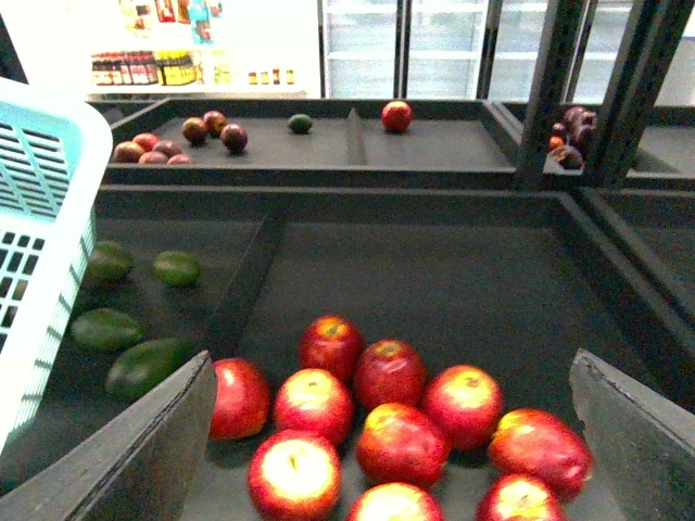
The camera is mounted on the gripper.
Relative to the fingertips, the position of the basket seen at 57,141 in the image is higher.
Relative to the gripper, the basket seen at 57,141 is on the left.
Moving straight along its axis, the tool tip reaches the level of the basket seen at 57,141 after 10.6 in.
